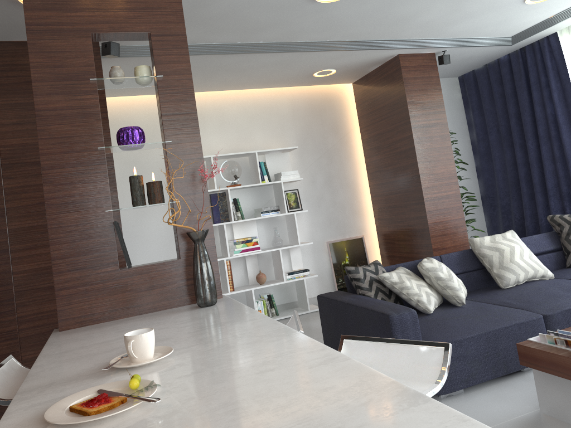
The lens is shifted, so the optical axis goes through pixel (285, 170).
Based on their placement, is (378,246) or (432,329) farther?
(378,246)

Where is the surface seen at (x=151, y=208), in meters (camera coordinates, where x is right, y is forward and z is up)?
(-1.41, 5.19, -0.40)

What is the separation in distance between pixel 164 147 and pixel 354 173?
3.90m

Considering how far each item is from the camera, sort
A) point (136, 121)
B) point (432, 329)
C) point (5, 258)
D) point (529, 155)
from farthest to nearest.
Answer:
point (529, 155) → point (136, 121) → point (5, 258) → point (432, 329)

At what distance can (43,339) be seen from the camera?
3.20 m

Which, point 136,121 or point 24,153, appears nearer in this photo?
point 24,153

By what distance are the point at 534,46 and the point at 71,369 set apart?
559cm

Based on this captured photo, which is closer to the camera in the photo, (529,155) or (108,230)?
(108,230)

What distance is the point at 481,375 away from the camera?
2.71 meters

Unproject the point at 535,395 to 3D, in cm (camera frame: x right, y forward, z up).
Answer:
(129, 254, -116)

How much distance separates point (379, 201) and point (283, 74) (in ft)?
6.13

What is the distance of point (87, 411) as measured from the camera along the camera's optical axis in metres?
1.04

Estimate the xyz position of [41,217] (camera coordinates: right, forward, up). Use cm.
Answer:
(-163, 329, -32)

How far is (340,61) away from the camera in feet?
16.5

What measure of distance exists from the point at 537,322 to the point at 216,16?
285 centimetres

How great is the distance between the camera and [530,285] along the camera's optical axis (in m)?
3.59

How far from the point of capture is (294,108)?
5888mm

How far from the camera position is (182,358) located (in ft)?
4.60

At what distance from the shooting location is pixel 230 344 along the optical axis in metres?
1.48

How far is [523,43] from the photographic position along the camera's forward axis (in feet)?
17.7

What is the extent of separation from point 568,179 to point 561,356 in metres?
3.75

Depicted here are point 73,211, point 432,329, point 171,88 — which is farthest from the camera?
point 432,329

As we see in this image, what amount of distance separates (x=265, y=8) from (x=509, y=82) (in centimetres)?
367
